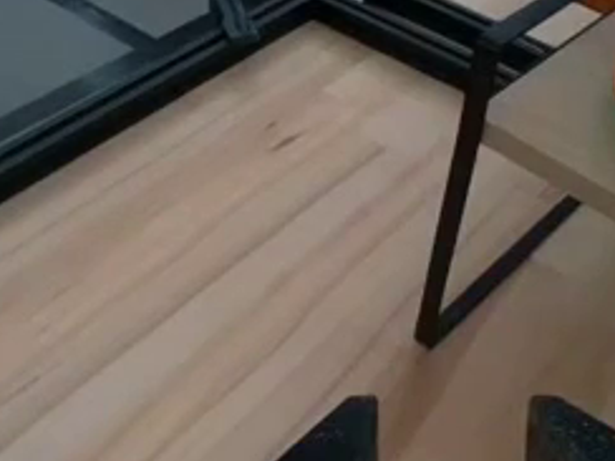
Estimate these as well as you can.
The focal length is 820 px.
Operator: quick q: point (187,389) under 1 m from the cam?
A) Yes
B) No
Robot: A
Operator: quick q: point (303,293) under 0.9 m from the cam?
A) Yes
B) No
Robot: A
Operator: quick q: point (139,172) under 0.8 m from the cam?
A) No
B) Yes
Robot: B
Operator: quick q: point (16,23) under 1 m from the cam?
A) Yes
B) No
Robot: B
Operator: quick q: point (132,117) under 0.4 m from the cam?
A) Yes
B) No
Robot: B
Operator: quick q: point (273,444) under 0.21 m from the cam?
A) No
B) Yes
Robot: A
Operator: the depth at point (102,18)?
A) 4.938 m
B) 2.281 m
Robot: B
